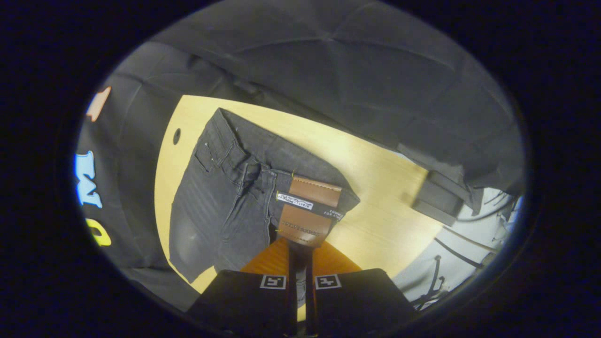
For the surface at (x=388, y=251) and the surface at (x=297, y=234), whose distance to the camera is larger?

surface at (x=388, y=251)

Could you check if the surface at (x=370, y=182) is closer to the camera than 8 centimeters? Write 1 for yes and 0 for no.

0

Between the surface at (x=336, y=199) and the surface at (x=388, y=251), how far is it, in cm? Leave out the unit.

16.8

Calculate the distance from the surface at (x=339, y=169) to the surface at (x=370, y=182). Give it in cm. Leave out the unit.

4.9

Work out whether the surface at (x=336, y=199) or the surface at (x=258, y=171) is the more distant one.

surface at (x=258, y=171)

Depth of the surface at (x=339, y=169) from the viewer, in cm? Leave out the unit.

20.8

